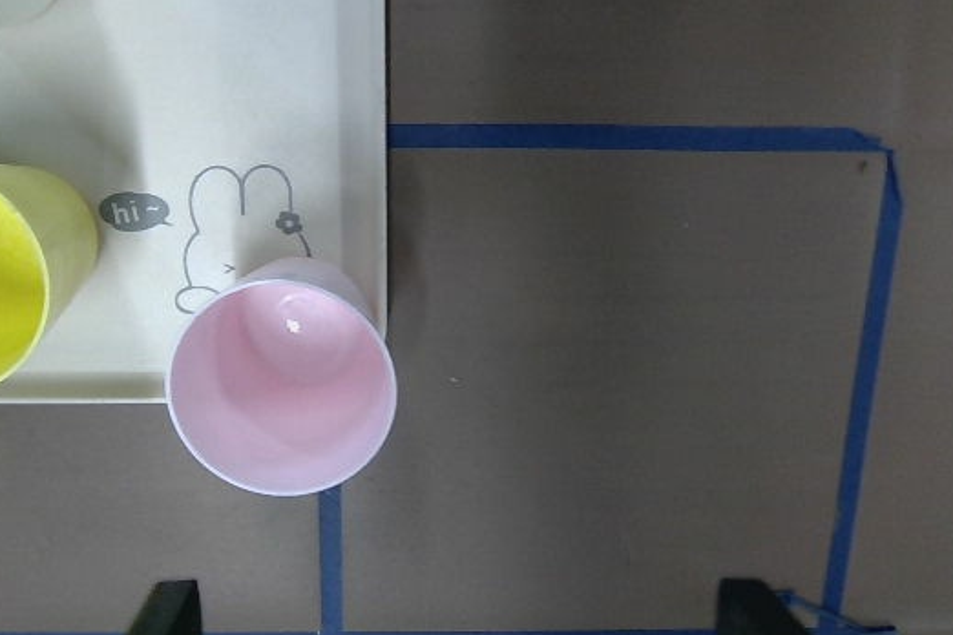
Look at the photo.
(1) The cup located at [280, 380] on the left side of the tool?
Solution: Yes.
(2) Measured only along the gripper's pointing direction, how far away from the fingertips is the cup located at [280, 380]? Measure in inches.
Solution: 8.2 inches.
